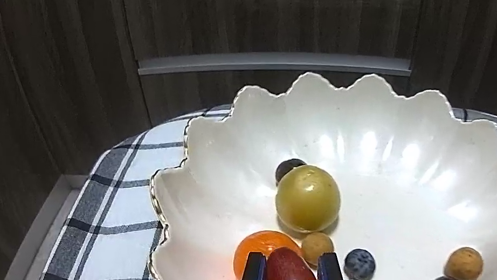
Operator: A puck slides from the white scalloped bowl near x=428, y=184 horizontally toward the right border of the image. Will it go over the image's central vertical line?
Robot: no
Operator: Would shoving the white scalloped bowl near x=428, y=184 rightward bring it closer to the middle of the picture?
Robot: no
